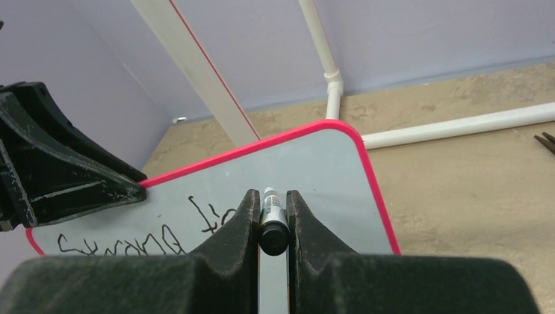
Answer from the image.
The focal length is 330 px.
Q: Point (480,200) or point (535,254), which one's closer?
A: point (535,254)
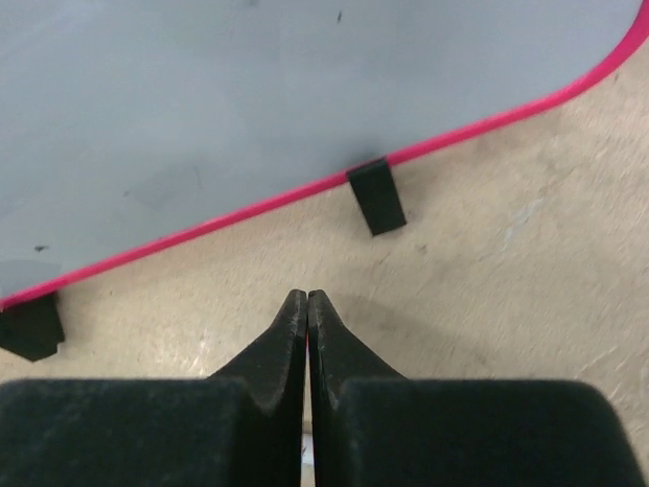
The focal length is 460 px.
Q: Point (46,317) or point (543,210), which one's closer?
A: point (543,210)
